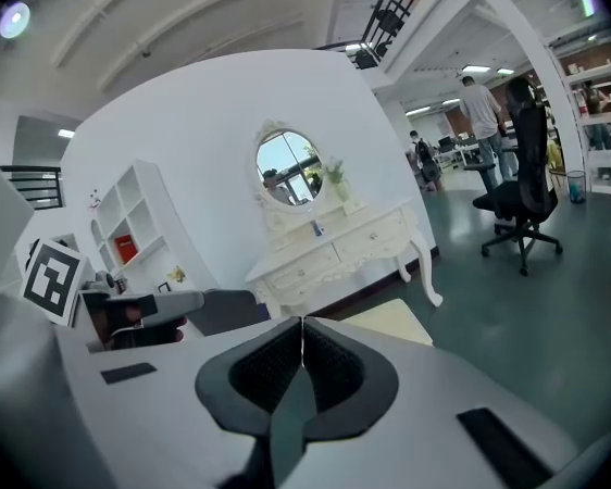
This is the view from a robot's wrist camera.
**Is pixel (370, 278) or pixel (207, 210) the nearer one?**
pixel (207, 210)

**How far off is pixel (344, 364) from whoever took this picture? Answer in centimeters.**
7.1

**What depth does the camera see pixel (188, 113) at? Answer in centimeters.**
93.3

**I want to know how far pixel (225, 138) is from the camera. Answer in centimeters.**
100.5

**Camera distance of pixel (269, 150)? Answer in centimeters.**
105.4

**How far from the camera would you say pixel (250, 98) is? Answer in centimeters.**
93.1

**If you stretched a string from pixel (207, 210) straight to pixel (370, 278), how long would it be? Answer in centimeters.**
142.2

